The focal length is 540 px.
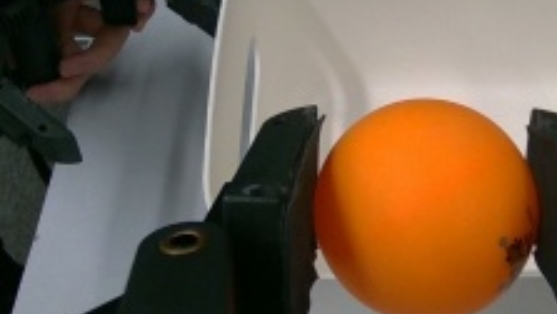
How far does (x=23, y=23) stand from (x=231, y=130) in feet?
0.426

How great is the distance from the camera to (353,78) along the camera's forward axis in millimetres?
362

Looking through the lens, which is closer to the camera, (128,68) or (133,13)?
(133,13)

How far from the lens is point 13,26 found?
268 mm

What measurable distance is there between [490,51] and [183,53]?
218mm

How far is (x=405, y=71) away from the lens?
357 millimetres

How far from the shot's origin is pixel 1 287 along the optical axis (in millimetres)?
632

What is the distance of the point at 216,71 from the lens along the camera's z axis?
205mm

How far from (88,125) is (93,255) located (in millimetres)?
91

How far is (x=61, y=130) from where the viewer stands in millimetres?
232

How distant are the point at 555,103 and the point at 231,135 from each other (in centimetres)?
25.5

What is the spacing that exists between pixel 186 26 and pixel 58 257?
18.2cm

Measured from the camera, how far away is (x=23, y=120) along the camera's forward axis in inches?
9.14

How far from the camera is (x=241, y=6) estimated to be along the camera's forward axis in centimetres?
24.2

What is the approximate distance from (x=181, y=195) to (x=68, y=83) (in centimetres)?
9.4

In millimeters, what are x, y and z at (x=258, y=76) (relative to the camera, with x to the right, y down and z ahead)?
(-9, -41, 274)

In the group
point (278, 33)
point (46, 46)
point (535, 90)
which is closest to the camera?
point (278, 33)

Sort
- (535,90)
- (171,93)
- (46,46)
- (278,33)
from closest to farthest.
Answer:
(278,33), (46,46), (535,90), (171,93)

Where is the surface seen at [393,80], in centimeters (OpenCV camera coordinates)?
(7.9, -5.2, 36.4)

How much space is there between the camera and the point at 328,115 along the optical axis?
36.0cm

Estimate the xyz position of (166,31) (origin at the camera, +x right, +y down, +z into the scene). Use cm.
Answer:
(-8.2, -9.5, 41.8)

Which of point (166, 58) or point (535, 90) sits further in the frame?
point (166, 58)

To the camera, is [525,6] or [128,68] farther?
[128,68]
